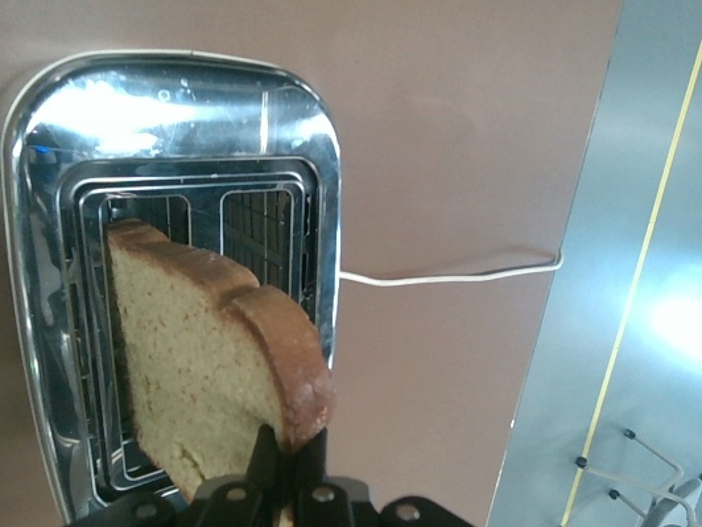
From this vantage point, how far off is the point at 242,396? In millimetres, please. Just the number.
154

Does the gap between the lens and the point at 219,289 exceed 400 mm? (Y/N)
N

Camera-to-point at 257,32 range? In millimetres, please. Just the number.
410

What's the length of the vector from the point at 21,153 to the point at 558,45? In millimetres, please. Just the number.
619

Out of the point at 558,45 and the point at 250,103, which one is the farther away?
point at 558,45

